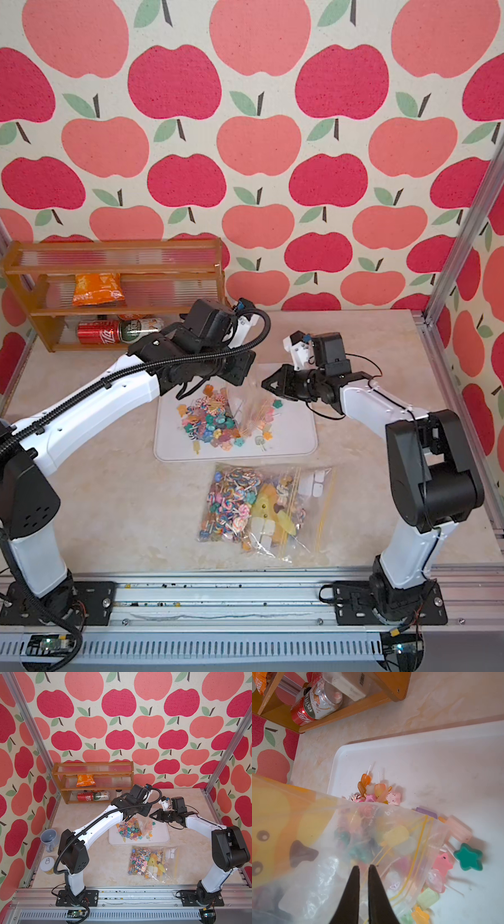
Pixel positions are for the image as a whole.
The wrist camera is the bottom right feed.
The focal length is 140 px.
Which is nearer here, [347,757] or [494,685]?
[494,685]

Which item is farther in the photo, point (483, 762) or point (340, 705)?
point (340, 705)

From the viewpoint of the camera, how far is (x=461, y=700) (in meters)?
0.187

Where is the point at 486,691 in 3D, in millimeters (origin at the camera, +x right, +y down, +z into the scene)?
(121, -113, 172)

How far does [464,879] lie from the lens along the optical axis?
0.527 feet

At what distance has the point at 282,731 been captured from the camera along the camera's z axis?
572mm

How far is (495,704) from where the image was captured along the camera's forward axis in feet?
0.541

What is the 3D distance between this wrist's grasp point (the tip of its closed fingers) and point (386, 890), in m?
0.019

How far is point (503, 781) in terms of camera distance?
151 mm

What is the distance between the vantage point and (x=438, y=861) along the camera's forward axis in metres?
0.174

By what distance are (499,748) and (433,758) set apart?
62mm

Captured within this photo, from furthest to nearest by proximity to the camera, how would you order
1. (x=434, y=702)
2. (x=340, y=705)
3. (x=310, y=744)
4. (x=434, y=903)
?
(x=310, y=744) → (x=340, y=705) → (x=434, y=702) → (x=434, y=903)

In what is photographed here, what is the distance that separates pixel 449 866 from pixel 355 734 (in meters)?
0.289

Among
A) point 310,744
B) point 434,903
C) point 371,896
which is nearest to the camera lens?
point 371,896

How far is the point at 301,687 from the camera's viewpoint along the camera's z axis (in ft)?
1.757

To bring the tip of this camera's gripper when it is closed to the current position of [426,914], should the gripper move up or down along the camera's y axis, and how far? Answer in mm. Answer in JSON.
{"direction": "down", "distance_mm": 79}

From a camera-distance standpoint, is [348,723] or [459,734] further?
[348,723]

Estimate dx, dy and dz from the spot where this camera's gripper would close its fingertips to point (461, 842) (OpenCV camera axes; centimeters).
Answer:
(10.0, -0.4, 7.0)

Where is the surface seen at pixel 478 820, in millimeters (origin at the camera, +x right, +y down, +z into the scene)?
(102, 21, 159)

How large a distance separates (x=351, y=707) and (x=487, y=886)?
352 mm

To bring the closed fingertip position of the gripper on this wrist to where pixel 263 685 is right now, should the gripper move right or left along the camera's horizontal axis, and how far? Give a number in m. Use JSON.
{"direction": "left", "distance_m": 0.281}

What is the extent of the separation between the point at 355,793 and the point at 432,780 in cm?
15.1

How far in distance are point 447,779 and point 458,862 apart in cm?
8.8

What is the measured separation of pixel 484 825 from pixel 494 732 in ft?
0.295

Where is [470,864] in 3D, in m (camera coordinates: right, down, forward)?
(0.088, 0.060, 0.151)

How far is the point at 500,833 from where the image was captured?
148mm

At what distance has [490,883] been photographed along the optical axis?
14.8 cm
